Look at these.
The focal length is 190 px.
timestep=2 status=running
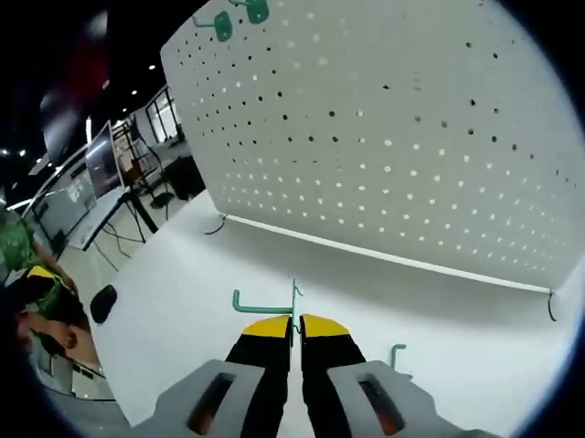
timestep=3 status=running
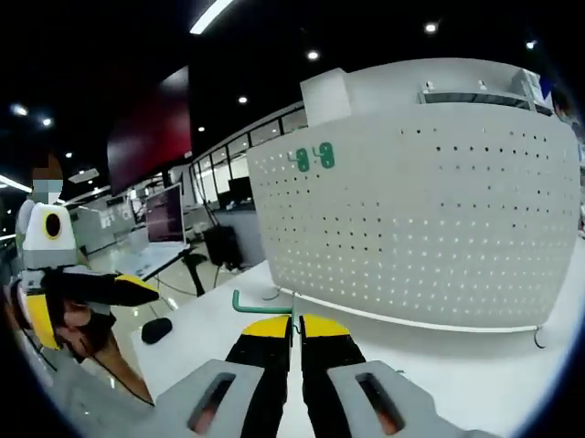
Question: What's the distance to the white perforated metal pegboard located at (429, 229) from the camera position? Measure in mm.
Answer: 235

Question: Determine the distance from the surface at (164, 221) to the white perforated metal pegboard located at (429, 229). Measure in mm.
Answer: 876

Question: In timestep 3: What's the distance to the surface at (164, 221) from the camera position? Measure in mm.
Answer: 682

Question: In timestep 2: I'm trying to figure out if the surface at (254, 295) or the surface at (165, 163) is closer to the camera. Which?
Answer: surface at (254, 295)

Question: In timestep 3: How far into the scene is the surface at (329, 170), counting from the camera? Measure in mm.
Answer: 314

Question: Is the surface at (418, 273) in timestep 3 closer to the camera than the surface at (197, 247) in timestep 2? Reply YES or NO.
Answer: YES

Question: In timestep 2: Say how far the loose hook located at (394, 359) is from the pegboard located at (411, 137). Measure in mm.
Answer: 208

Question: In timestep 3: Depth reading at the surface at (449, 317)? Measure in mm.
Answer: 235

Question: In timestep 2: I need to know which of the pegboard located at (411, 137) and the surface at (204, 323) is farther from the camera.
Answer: surface at (204, 323)

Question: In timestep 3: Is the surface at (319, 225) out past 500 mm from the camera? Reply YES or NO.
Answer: NO

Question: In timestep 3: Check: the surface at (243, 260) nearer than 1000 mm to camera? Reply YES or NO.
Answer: NO

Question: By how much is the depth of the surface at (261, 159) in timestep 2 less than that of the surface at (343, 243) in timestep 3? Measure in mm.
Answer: 104

